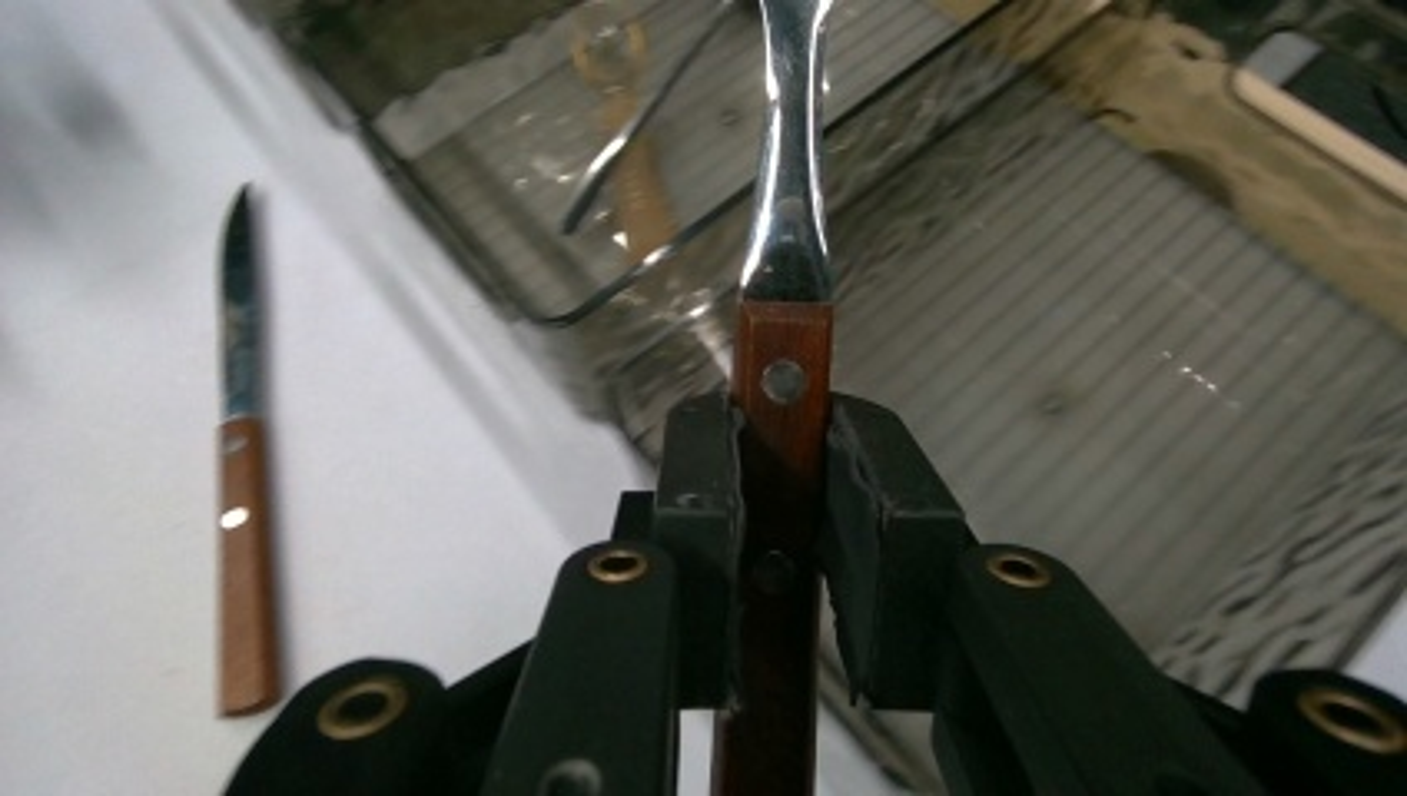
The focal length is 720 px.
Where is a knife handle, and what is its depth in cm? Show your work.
Location: (247, 555)
Opposite edges: (248, 419), (248, 711)
Span in pixels = 711 − 419 = 292 px
True span ≈ 9.6 cm
Distance = focal length × true span / span in pixels = 720 × 9.6 / 292 = 23.7 cm
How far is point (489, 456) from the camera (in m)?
0.251
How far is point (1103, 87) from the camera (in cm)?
28.9
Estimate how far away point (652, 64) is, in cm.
31.7
